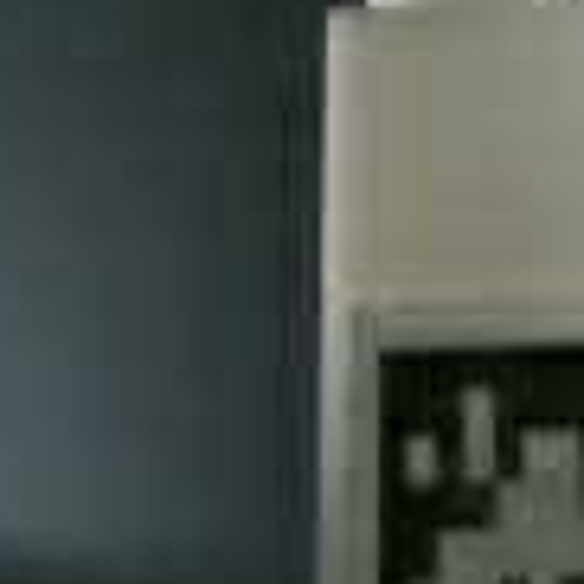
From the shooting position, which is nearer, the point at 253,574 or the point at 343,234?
the point at 343,234

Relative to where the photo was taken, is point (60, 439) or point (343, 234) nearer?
point (343, 234)

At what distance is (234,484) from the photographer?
0.225 m

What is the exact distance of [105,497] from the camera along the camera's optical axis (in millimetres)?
231

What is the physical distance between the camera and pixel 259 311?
8.47 inches

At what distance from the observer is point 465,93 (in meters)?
0.087

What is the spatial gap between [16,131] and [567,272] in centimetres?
15.7

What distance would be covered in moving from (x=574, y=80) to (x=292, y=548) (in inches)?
5.84

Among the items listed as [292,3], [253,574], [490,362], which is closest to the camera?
[490,362]

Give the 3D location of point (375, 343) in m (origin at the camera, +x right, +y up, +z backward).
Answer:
(0.007, -0.002, -0.081)

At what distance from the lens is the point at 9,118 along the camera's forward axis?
215mm

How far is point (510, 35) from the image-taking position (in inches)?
3.48

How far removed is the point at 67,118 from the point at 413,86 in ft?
0.449

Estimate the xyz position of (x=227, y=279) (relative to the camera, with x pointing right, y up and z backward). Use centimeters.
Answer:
(-1.3, 0.2, -21.5)

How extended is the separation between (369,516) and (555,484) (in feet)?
0.047

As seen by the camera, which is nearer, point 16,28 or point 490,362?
point 490,362

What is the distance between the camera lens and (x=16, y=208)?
0.219 metres

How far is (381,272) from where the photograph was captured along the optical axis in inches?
3.26

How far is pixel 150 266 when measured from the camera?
217 mm

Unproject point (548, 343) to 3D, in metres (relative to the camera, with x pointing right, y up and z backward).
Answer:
(0.020, -0.002, -0.079)

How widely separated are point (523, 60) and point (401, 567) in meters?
0.029

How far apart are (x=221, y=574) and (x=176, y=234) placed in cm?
4.6

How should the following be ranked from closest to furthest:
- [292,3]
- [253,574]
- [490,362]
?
1. [490,362]
2. [292,3]
3. [253,574]
